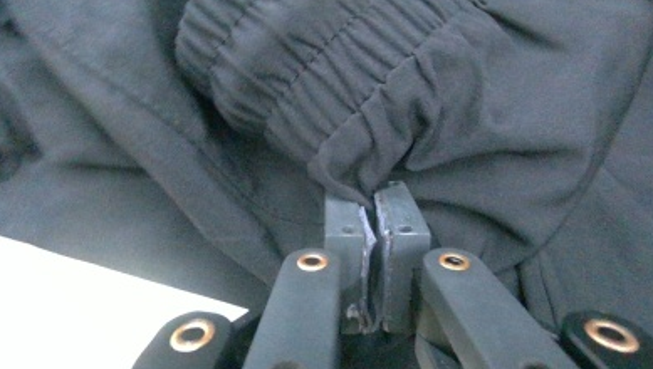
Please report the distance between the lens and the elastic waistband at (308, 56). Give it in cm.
9.3 centimeters

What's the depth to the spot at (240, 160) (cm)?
12.6 centimeters

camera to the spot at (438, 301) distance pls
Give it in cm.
6.5 centimeters

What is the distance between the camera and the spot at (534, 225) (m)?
0.121 meters

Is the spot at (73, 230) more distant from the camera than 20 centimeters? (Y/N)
N

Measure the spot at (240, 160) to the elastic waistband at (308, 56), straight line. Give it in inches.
1.9 inches

